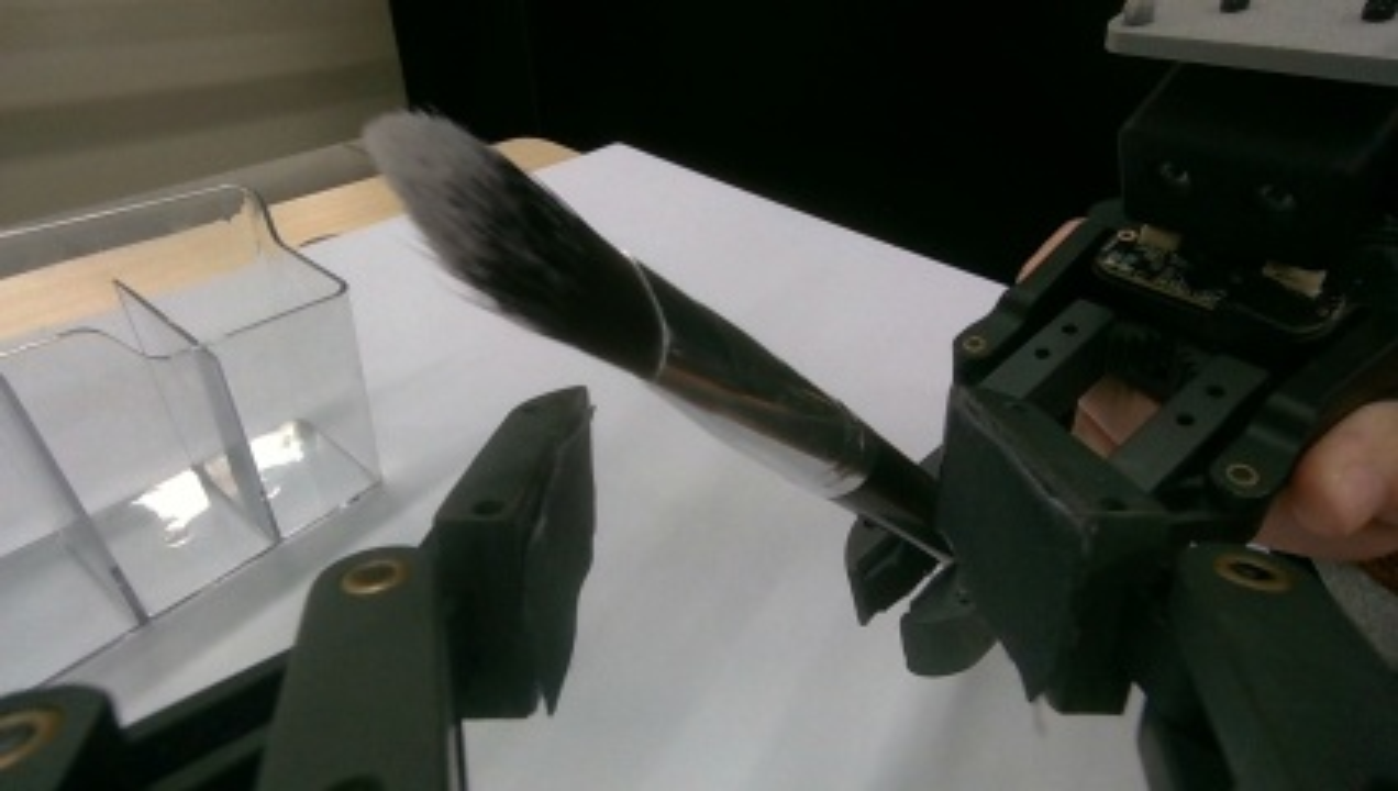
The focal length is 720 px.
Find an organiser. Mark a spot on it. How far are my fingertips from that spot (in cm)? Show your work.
Where the fingertips would meet: at (760, 443), depth ≈ 11.4 cm
Organiser: at (186, 423), depth ≈ 19.6 cm
Forward = object depth - fingertip depth = 19.6 - 11.4 = 8.2 cm
Right of the fingertips ≈ -15.2 cm
Down from the fingertips ≈ 0.0 cm
Straight-line distance = sqrt(forward^2 + right^2 + down^2) = sqrt(8.2^2 + (-15.2)^2 + 0.0^2) = 17.3 cm
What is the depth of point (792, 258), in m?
0.46
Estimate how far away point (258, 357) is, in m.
0.21
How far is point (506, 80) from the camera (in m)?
1.31
